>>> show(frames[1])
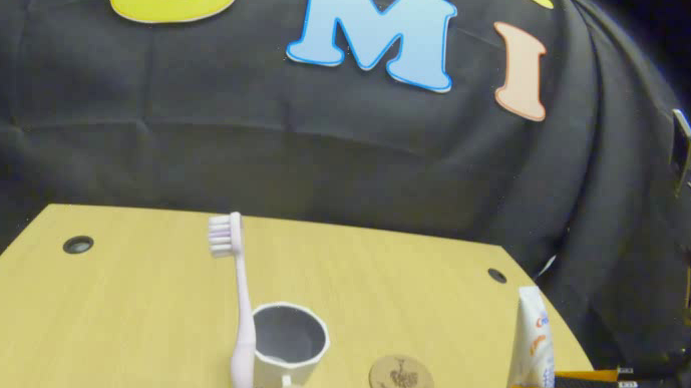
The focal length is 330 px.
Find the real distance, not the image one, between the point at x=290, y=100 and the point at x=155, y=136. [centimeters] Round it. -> Roughly 31 cm
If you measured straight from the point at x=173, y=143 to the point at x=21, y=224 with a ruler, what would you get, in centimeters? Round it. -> Roughly 53 cm
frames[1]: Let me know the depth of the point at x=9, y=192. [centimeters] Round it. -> Roughly 50 cm
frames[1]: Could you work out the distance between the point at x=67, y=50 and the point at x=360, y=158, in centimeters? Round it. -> Roughly 74 cm
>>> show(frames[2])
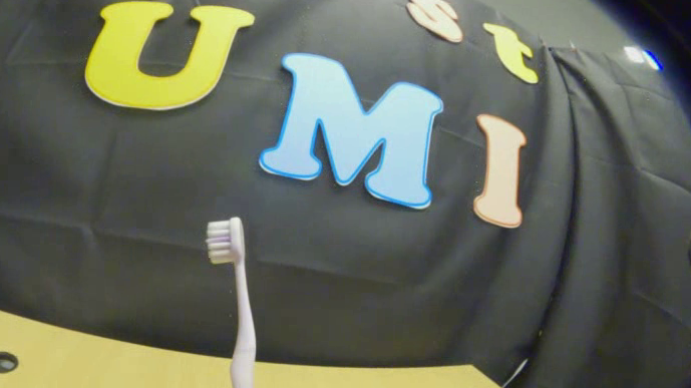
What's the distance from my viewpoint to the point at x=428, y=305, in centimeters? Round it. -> Roughly 72 cm
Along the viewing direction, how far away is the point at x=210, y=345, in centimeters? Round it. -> Roughly 54 cm
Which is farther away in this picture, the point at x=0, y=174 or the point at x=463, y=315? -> The point at x=463, y=315
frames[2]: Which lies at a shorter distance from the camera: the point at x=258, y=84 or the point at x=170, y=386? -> The point at x=170, y=386
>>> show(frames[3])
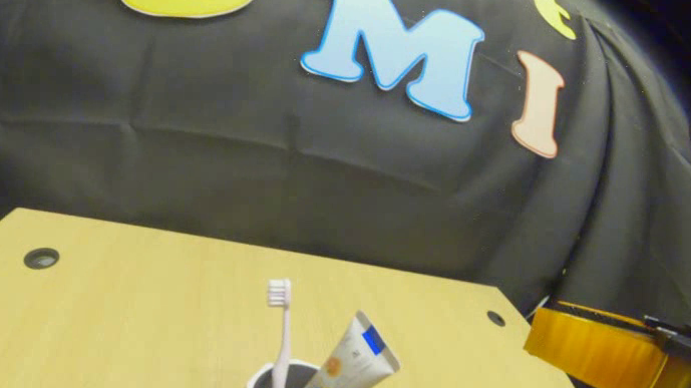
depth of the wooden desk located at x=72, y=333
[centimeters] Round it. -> Roughly 24 cm
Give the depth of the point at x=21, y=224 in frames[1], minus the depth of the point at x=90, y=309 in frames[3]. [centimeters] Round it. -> 25 cm
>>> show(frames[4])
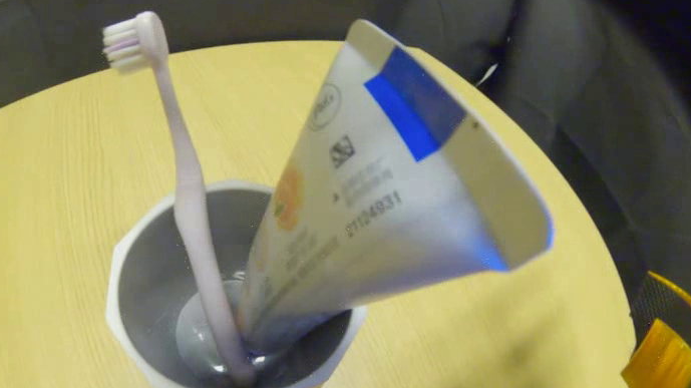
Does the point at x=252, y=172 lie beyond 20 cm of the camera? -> Yes
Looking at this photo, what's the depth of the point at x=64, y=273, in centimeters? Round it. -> Roughly 15 cm
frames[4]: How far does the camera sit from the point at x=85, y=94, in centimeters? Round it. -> Roughly 27 cm
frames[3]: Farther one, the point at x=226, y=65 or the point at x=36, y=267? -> The point at x=226, y=65
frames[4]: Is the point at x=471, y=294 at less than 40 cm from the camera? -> Yes
